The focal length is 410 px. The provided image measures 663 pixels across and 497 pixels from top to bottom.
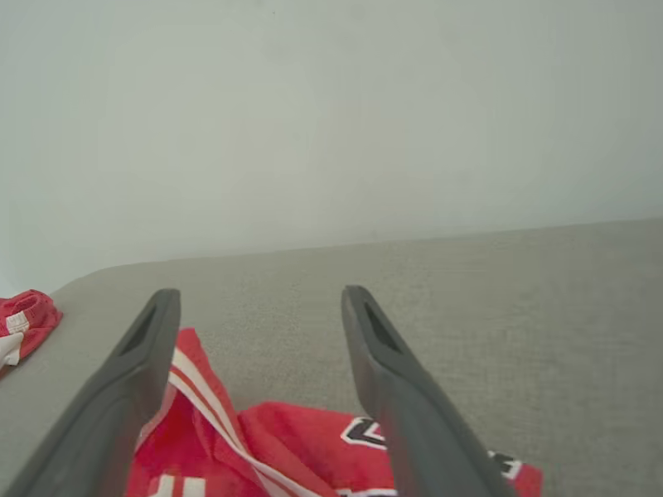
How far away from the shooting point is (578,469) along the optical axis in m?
0.165

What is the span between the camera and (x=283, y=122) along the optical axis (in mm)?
524

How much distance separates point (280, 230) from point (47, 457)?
0.555m

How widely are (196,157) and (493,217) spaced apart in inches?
16.14

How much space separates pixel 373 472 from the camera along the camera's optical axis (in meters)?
0.158

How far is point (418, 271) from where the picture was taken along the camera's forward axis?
32.6 cm

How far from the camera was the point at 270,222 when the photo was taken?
1.978 feet

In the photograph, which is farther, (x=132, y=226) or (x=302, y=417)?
(x=132, y=226)

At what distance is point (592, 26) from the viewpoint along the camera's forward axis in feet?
1.302

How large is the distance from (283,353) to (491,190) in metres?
0.334

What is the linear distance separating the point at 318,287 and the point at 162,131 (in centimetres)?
40.4

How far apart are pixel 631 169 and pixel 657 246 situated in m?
0.196

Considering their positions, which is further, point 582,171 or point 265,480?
point 582,171

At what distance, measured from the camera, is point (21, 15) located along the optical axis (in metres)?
0.569

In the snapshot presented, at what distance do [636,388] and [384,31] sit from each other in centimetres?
39.3

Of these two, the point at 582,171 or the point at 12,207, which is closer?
the point at 582,171

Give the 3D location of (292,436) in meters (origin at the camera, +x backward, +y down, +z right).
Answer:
(-0.177, 0.086, -0.017)

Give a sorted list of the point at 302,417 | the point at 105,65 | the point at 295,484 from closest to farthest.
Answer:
1. the point at 295,484
2. the point at 302,417
3. the point at 105,65

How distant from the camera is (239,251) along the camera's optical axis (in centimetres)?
64.8

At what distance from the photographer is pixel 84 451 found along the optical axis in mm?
56

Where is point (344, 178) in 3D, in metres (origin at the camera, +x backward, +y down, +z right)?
(-0.537, -0.091, 0.015)

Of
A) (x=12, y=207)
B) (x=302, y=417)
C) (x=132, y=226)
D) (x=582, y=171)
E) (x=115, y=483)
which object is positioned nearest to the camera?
(x=115, y=483)

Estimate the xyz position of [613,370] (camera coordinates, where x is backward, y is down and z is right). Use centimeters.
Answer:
(-20.2, 5.8, 13.4)
